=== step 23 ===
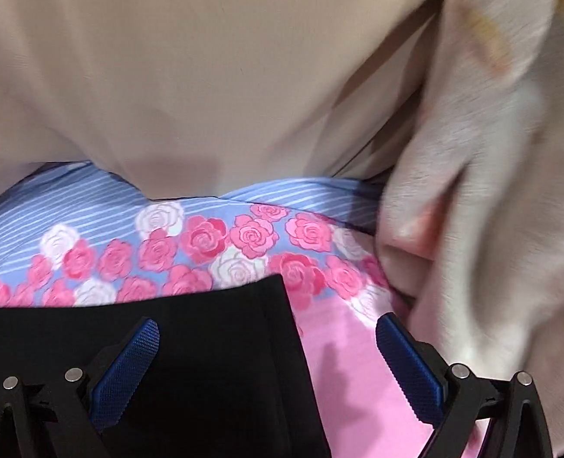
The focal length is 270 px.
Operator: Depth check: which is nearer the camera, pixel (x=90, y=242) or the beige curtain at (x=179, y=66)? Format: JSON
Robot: {"result": "beige curtain at (x=179, y=66)"}
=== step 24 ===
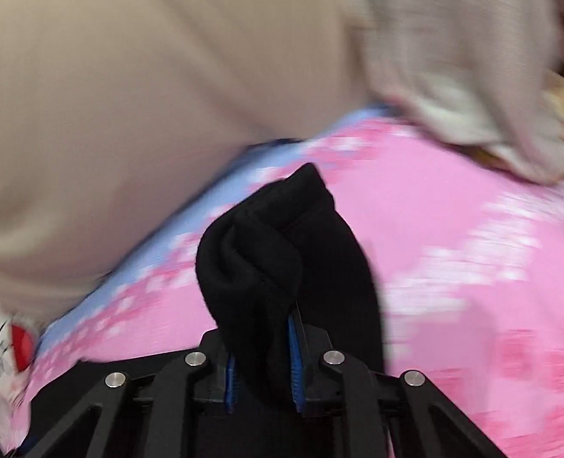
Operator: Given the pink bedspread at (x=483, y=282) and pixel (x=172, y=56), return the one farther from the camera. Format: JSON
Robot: {"result": "pixel (x=172, y=56)"}
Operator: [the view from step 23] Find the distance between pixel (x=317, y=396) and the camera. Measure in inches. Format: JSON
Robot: {"result_in": 5.1}
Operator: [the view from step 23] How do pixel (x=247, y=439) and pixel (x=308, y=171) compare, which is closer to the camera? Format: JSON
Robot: {"result": "pixel (x=247, y=439)"}
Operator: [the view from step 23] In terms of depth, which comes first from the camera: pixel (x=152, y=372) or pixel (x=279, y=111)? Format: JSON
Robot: {"result": "pixel (x=152, y=372)"}
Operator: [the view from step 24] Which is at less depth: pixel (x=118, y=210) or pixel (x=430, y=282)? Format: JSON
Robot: {"result": "pixel (x=430, y=282)"}
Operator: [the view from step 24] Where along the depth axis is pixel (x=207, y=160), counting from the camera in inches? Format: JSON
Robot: {"result_in": 18.5}
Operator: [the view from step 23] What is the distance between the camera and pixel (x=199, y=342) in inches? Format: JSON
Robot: {"result_in": 5.8}
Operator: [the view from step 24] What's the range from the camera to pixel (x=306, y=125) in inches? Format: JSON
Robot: {"result_in": 17.5}
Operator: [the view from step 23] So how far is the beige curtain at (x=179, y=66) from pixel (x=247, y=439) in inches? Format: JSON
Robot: {"result_in": 8.9}
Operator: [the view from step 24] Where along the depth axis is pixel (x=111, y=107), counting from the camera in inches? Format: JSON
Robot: {"result_in": 13.2}
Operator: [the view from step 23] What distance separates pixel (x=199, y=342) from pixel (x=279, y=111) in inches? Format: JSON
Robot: {"result_in": 6.4}
